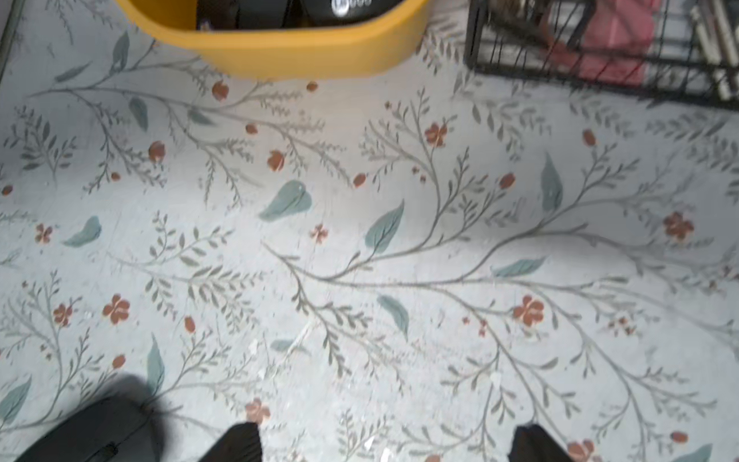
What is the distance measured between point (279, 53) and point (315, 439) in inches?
7.68

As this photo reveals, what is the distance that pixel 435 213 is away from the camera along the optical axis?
0.22m

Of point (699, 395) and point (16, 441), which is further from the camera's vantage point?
point (16, 441)

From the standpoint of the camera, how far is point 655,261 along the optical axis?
204 millimetres

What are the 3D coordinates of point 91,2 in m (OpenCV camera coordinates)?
(-0.184, -0.143, 0.265)

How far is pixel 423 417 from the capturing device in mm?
216

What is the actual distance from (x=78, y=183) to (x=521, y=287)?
0.922 feet

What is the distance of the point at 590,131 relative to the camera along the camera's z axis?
0.698 ft

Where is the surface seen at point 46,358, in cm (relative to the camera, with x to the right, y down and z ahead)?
(-20.0, 7.4, 25.2)

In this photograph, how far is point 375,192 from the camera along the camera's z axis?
0.751ft

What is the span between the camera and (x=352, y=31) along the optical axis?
0.17 metres

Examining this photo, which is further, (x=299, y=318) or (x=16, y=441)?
(x=16, y=441)

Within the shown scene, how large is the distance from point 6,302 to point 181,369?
12.5 cm

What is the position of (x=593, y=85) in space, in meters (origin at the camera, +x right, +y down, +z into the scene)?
(0.127, -0.077, 0.209)

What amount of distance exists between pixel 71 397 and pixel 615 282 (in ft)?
1.08

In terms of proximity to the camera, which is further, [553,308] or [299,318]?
[299,318]

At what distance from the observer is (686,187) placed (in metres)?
0.20

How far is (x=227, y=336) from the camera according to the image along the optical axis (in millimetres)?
236

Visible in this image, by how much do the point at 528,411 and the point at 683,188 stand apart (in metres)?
0.14

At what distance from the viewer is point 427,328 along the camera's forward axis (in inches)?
8.63

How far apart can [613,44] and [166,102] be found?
26.2cm
